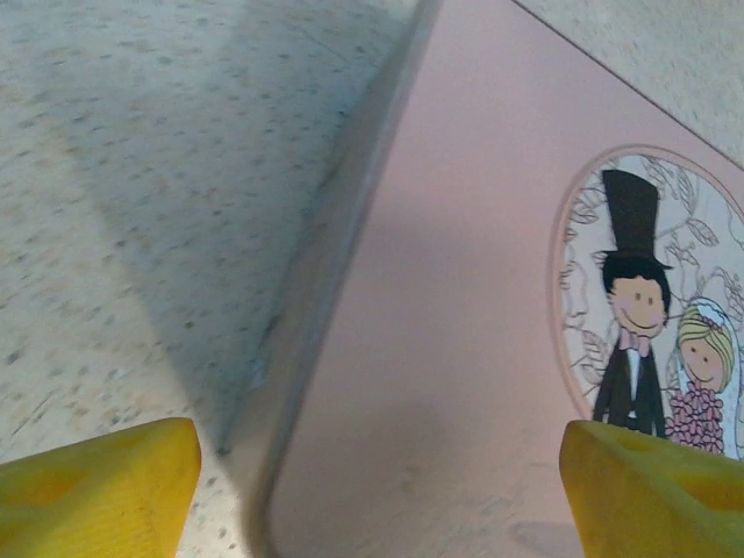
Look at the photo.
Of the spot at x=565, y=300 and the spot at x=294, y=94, the spot at x=565, y=300 is higher.
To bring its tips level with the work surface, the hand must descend 9.3 centimetres.
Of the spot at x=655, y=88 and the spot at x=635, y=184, the spot at x=655, y=88 is lower.
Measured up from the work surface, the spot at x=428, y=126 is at 8.6 centimetres.
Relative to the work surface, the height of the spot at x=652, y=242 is 8.6 centimetres.
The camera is 18.2 centimetres above the work surface.
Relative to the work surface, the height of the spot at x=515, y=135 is 8.6 centimetres.
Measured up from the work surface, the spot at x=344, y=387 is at 8.6 centimetres.
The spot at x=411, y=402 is 8.6 centimetres above the work surface.
